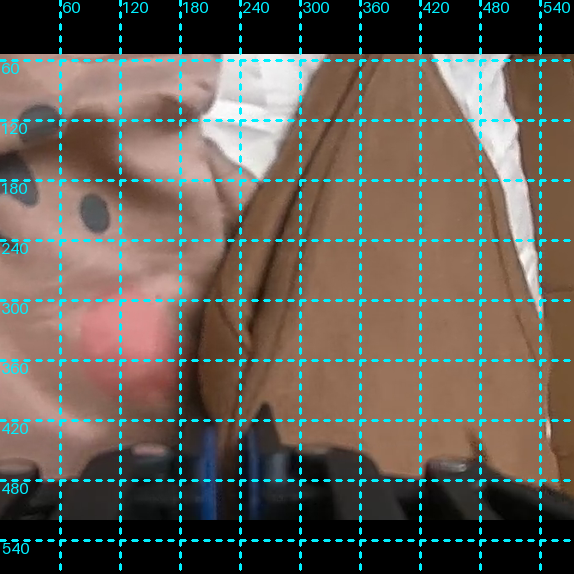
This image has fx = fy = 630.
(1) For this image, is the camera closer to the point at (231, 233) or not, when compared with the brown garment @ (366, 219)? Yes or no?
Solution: yes
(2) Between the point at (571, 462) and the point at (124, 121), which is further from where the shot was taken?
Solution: the point at (571, 462)
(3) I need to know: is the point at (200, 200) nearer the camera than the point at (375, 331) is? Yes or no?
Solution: yes
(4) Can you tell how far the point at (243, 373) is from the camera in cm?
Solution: 16.2cm
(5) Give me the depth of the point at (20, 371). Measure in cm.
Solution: 13.8cm
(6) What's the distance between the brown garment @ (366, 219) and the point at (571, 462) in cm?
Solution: 62.3cm
